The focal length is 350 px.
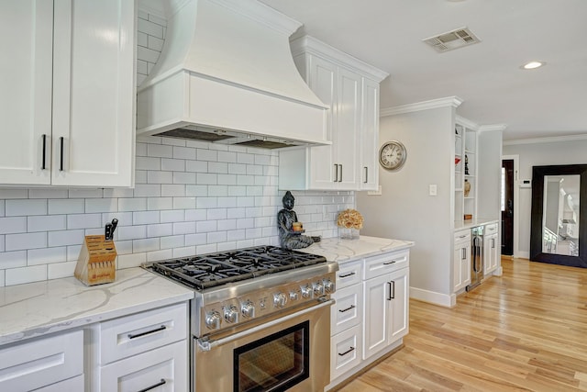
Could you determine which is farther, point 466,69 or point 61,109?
point 466,69

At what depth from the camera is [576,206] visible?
21.2ft

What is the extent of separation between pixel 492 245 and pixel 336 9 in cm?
479

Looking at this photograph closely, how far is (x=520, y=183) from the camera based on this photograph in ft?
23.3

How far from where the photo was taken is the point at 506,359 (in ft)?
9.49

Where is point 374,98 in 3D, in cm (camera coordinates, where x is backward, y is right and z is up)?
(-318, 73, 88)

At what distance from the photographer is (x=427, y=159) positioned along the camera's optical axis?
4305mm

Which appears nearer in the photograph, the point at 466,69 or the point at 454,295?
the point at 466,69

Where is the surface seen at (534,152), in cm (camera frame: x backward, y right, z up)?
(-698, 476, 85)

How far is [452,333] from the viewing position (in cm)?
339

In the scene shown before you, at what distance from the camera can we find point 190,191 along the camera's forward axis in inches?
86.0

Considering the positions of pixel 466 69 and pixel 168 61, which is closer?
pixel 168 61

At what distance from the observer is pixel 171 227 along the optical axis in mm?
2104

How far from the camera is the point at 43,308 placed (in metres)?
1.30

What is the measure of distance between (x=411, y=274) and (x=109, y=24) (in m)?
4.15

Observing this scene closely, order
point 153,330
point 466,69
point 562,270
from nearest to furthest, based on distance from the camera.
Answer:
1. point 153,330
2. point 466,69
3. point 562,270

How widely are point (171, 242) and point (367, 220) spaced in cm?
327

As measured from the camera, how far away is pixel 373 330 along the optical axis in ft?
8.64

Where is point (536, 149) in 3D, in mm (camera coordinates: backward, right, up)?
(-6957, 4782, 922)

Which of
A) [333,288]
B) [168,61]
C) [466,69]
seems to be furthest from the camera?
[466,69]

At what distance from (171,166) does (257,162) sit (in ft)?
2.18

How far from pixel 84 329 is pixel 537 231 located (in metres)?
7.76

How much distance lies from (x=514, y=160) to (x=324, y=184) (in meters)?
6.29
